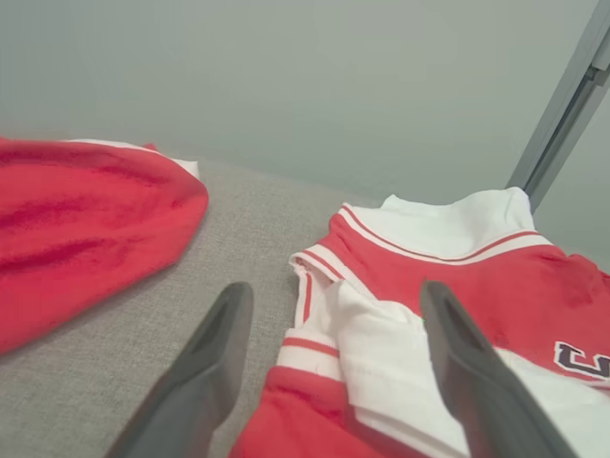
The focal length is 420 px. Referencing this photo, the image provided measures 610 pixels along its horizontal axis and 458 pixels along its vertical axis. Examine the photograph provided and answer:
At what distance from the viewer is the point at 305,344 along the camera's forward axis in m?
0.17

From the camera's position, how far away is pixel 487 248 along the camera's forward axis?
27.7 cm

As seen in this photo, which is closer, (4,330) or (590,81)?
(4,330)

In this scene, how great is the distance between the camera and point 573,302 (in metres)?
0.26

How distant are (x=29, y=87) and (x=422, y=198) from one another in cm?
60.5

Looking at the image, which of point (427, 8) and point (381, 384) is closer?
point (381, 384)

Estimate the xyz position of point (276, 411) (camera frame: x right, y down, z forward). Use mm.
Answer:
(-10, 63, 143)

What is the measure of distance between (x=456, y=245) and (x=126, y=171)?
21.7cm

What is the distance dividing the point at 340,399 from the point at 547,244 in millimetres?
198

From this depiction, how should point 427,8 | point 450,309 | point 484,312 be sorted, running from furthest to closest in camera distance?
point 427,8 > point 484,312 > point 450,309

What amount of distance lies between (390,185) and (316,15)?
25.9 centimetres

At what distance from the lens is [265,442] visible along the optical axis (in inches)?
5.13

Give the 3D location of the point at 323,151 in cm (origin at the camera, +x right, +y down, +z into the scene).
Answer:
(2.9, -11.6, 65.5)

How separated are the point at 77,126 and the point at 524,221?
2.113 ft

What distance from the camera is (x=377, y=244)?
0.884 ft

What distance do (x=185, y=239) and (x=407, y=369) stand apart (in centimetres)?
14.8

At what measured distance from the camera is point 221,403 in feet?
0.26

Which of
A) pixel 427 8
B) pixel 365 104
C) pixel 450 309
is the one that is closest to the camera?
pixel 450 309

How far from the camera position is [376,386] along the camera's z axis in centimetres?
14.0

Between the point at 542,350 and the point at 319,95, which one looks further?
the point at 319,95

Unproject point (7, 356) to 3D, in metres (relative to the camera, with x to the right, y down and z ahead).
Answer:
(-0.117, 0.051, 0.171)

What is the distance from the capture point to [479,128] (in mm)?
610

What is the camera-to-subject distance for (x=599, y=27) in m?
0.53
